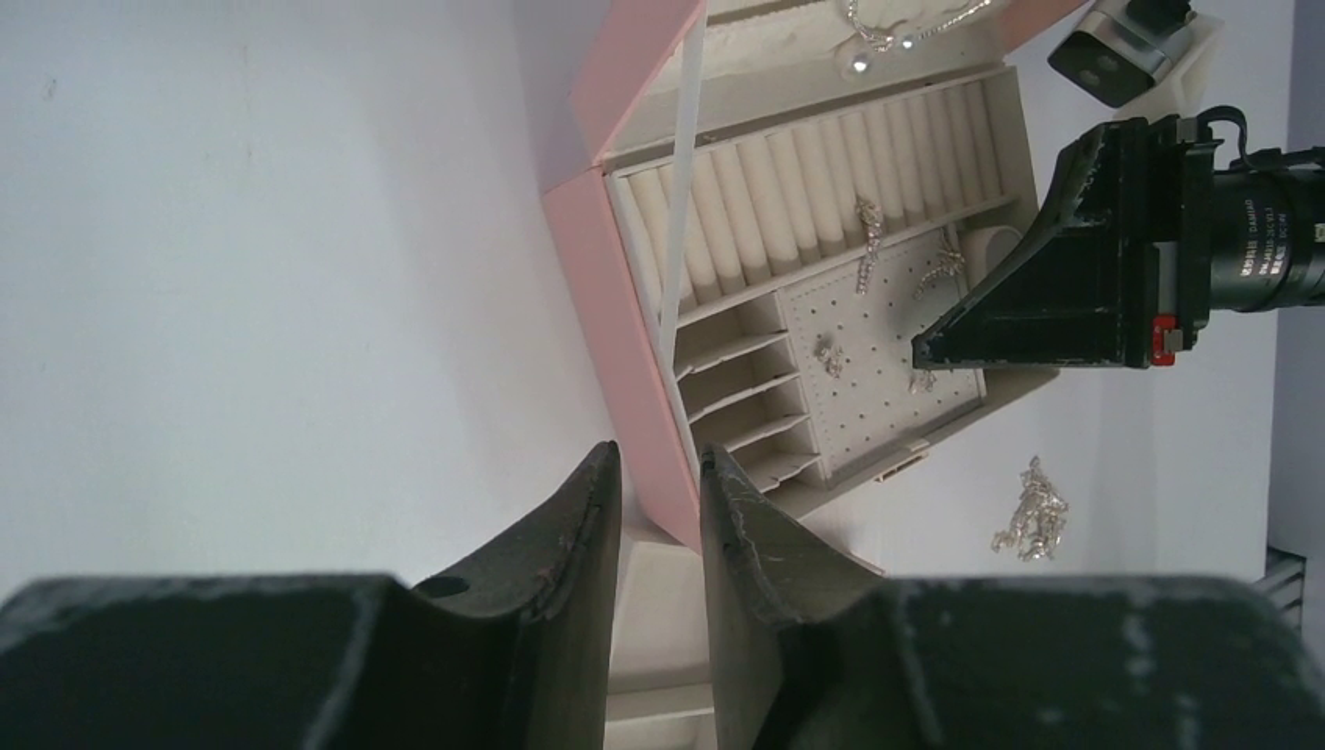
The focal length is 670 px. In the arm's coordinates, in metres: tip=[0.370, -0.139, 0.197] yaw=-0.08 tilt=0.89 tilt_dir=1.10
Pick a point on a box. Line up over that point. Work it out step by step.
Box: at (766, 374)
Where the gripper would land: (494, 387)
Error right in the picture ≈ 0.108 m
Error up in the picture ≈ 0.007 m
Picture right, in the arm's axes = (cos(yaw), sin(yaw)) = (cos(-0.08), sin(-0.08)) = (0.997, -0.080)
Picture up, in the arm's axes = (-sin(yaw), cos(yaw)) = (0.080, 0.997)
Move = error right · picture right + error up · picture up = 0.108 · (0.997, -0.080) + 0.007 · (0.080, 0.997) = (0.108, -0.002) m
New position = tip + move = (0.370, -0.139) + (0.108, -0.002) = (0.478, -0.141) m
Length of the move = √(0.108² + (-0.002)²) = 0.108 m
Lined up already (within 0.02 m)? 0.108 ≥ 0.02, so no
